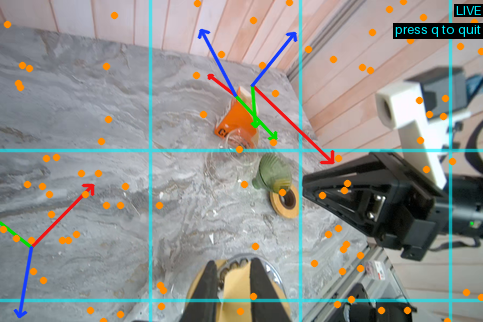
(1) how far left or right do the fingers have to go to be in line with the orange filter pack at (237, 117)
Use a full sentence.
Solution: The lateral move that lines the hand up with the orange filter pack at (237, 117) is 0.015 metres to the right.
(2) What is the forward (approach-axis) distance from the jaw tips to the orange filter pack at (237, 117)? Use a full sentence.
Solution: The gripper's remaining advance to be level with the orange filter pack at (237, 117) is 0.362 metres.
